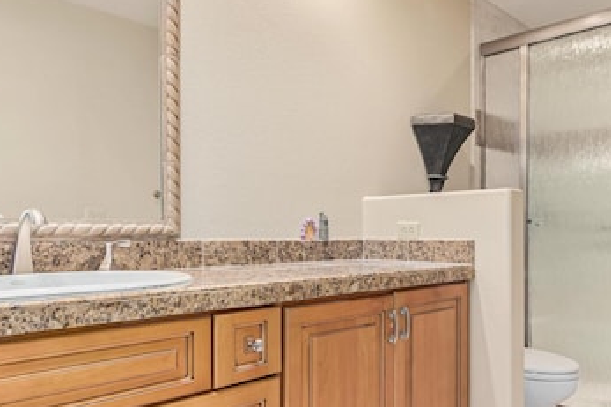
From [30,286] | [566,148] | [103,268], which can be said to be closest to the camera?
[30,286]

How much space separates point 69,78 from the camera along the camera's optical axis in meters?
1.59

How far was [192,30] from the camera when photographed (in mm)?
1819

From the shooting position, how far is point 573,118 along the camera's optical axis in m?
2.44

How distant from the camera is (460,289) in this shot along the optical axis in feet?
5.82

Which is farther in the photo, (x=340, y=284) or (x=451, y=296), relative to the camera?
(x=451, y=296)

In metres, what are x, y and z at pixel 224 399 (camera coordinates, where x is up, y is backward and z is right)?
(-0.40, -1.13, -0.16)

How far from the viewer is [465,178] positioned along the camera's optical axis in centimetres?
288

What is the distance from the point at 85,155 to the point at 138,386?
31.2 inches

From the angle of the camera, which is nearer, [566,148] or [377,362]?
[377,362]

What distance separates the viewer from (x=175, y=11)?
5.78 feet

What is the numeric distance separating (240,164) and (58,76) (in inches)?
23.2

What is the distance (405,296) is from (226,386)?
640 mm

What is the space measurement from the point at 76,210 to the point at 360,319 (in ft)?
2.66

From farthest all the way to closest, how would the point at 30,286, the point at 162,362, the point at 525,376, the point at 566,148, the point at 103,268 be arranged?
the point at 566,148 → the point at 525,376 → the point at 103,268 → the point at 30,286 → the point at 162,362

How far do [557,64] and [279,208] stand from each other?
1548mm

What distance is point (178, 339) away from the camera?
3.53 feet

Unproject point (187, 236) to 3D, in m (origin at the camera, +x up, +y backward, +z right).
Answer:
(-0.11, -1.75, -0.36)

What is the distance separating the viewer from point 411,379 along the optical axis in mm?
1579

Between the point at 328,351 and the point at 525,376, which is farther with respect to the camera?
the point at 525,376

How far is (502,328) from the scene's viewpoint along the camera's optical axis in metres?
1.74

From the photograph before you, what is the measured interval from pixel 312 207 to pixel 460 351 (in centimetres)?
77

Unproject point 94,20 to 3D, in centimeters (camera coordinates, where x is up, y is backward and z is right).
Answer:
(51, -165, -58)
